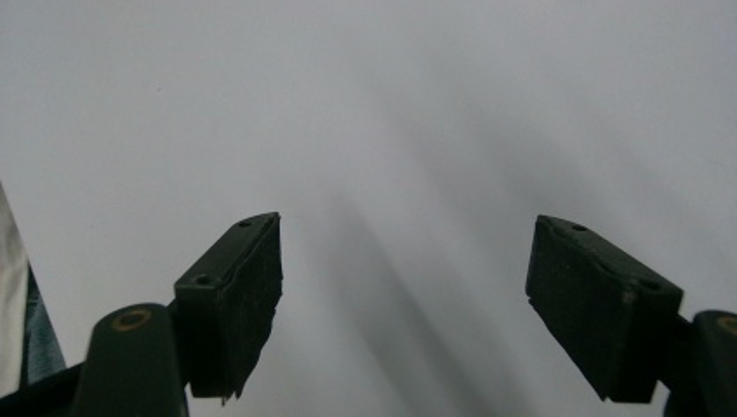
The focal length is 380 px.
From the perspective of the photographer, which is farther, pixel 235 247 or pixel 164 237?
pixel 164 237

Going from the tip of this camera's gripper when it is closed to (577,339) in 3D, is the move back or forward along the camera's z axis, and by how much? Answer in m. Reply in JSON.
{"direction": "back", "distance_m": 0.033}

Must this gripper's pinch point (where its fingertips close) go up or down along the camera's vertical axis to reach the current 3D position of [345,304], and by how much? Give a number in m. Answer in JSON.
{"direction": "down", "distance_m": 0.029}

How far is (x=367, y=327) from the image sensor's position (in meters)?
0.136

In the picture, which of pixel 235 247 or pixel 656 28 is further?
pixel 656 28

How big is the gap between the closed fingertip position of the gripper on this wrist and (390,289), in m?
0.035

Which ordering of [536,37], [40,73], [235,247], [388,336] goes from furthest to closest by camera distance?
[40,73] → [536,37] → [388,336] → [235,247]

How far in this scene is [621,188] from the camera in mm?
139

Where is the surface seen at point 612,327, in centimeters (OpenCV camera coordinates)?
(4.5, 2.2, 6.9)

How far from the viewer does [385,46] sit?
164 mm

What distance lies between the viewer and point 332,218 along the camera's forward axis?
0.147m

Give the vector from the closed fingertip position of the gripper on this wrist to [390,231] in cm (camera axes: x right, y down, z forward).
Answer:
(0.0, 0.2, 3.1)

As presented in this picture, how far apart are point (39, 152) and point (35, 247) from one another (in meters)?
0.044

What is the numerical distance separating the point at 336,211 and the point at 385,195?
20 mm

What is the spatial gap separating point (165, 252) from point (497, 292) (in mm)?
129

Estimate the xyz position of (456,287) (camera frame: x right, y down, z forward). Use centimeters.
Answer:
(3.2, 2.9, 13.6)

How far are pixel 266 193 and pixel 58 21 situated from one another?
14.6 centimetres

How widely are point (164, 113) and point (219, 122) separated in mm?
27

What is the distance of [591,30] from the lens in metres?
0.156

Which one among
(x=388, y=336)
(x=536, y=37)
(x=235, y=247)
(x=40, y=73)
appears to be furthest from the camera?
(x=40, y=73)

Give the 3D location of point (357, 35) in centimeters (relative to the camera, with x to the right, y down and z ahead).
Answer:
(-0.5, -7.6, 16.6)

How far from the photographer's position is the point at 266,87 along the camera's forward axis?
164 mm

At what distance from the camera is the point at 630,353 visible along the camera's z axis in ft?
0.221

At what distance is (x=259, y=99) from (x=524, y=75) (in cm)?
11.1

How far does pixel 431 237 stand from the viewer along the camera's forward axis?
0.142m

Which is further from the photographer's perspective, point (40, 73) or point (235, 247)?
point (40, 73)

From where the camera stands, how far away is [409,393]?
0.130 m
